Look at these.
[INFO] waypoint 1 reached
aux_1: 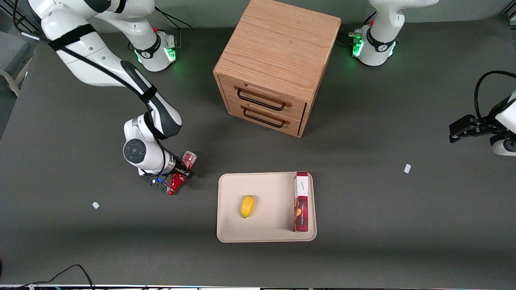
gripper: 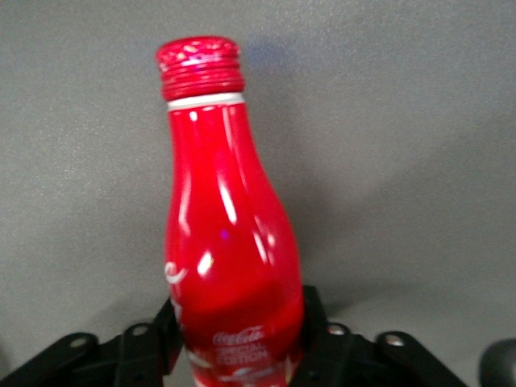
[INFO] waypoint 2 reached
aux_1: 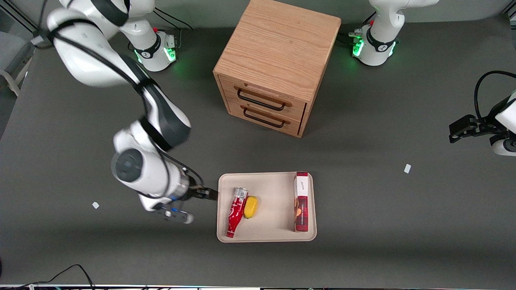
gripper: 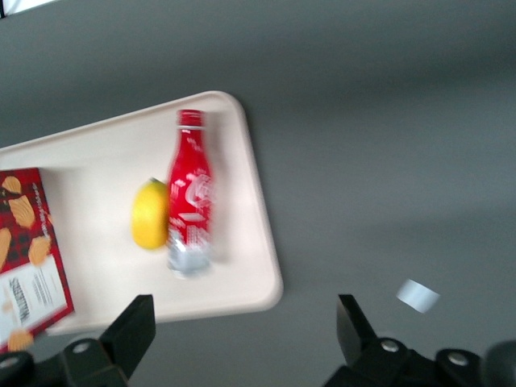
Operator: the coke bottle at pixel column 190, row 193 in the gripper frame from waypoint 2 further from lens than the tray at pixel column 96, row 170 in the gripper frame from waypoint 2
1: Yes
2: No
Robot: 2
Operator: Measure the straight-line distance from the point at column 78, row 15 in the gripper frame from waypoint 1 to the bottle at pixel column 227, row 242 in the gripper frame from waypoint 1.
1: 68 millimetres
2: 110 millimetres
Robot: 2
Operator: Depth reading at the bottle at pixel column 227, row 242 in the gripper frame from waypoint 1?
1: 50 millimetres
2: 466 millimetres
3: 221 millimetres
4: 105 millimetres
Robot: 4
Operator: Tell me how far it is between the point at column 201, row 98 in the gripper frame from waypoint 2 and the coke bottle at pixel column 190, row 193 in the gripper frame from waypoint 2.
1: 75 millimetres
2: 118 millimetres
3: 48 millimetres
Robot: 2
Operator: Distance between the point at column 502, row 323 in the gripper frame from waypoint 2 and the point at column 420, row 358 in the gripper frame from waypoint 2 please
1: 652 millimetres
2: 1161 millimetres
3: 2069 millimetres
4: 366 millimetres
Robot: 4
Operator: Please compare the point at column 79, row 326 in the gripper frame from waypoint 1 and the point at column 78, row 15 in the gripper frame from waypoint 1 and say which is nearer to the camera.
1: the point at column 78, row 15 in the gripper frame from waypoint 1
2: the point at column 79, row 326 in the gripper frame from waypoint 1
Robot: 1
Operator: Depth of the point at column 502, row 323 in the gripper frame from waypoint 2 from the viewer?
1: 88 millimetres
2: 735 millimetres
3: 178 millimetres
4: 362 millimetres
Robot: 4
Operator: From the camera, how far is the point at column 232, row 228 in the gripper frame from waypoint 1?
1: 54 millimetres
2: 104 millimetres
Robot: 2
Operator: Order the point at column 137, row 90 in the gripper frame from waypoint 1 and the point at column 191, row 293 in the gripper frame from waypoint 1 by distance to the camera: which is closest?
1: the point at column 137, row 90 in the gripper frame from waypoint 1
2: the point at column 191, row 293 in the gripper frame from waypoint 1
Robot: 2
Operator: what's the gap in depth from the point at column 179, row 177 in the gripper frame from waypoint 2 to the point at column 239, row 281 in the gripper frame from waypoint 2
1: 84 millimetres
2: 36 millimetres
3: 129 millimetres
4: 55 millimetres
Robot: 4
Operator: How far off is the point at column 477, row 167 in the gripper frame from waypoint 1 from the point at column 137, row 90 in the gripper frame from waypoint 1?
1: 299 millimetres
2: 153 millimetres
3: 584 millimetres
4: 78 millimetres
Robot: 2
